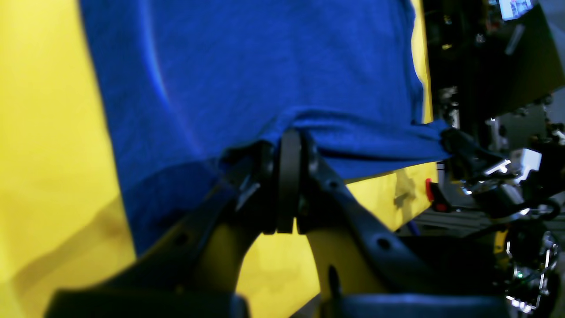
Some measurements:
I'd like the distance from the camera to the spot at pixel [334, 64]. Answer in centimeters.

31.7 cm

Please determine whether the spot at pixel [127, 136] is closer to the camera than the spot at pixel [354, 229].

No

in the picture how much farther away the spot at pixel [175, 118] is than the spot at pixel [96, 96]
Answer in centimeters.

3.1 cm

